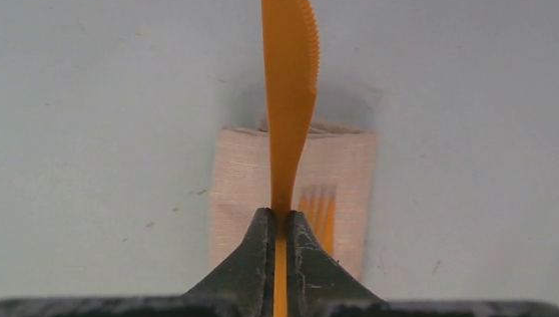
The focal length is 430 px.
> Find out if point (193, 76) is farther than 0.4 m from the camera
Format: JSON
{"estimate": false}
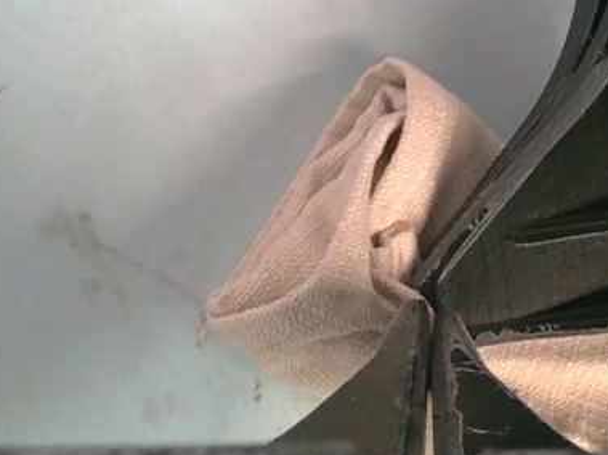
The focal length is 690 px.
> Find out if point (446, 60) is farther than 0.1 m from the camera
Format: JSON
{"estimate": true}
